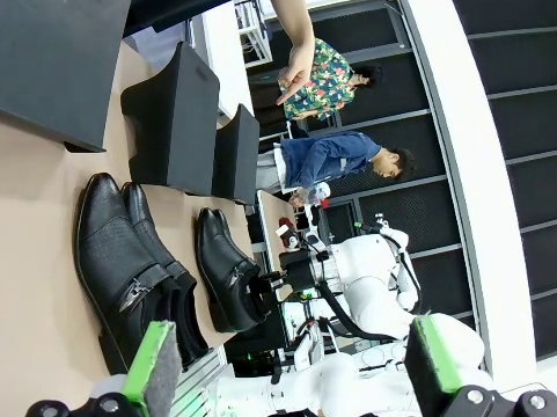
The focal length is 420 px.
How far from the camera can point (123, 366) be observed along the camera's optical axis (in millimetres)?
457

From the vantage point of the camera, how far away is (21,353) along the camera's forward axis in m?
0.331

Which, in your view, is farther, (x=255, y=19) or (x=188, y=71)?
(x=255, y=19)

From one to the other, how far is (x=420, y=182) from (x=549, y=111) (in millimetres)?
2020

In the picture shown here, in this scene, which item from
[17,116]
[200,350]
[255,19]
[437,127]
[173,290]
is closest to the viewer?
[17,116]

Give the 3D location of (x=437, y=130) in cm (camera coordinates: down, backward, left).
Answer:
(-96.9, -486.7, -194.7)

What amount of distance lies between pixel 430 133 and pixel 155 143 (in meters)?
4.783

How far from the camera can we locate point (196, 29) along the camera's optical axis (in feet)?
4.469

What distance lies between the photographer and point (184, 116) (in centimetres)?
67.7

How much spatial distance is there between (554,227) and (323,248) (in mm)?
4821

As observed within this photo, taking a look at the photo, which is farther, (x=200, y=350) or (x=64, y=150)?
(x=200, y=350)

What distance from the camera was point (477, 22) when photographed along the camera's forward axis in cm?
478.4

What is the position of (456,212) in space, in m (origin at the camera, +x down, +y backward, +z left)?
(0.046, -4.735, -2.135)

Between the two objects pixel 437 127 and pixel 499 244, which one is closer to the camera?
pixel 499 244

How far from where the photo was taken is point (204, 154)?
0.778m

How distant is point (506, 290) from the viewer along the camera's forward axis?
172.97 inches

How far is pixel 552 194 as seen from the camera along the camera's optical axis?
14.577 ft

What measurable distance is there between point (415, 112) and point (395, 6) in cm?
164.2

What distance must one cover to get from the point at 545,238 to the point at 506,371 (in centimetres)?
169.9

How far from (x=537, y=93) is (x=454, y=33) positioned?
1.347m

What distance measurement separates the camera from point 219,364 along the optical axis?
1173 millimetres

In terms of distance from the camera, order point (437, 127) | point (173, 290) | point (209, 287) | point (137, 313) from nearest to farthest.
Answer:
point (137, 313) < point (173, 290) < point (209, 287) < point (437, 127)

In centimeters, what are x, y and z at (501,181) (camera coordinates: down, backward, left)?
(-33.2, -452.8, -266.3)
